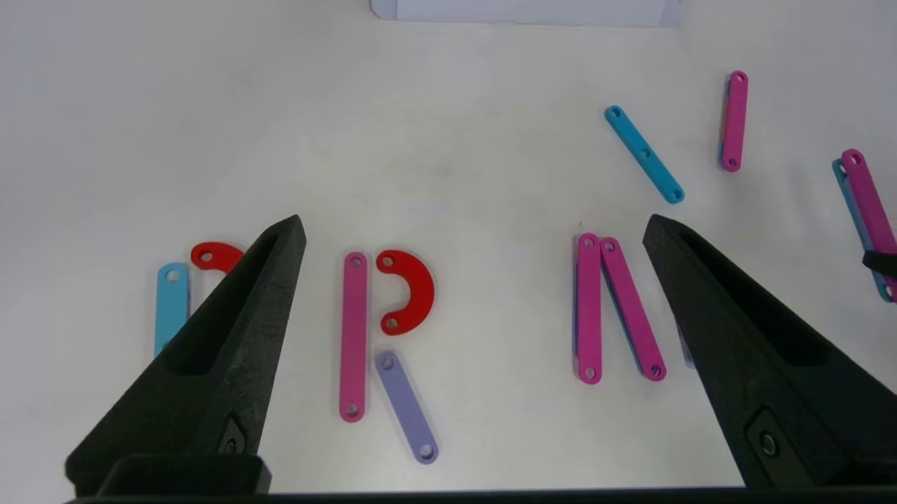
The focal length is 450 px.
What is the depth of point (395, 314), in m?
0.36
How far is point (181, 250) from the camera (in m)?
0.34
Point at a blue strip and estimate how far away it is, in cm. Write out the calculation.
Location: (640, 149)
Endpoints: (609, 108), (679, 201)
Span in the image = √((679 - 609)² + (201 - 108)²) = 116 px
Actual span ≈ 11.8 cm
Depth = focal length × actual span / span in the image = 450 × 11.8 / 116 = 45.8 cm
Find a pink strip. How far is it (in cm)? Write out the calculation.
Location: (353, 361)
Endpoints: (351, 422), (357, 252)
Span in the image = √((357 - 351)² + (422 - 252)²) = 170 px
Actual span ≈ 12.9 cm
Depth = focal length × actual span / span in the image = 450 × 12.9 / 170 = 34.1 cm
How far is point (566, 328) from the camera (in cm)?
38.7
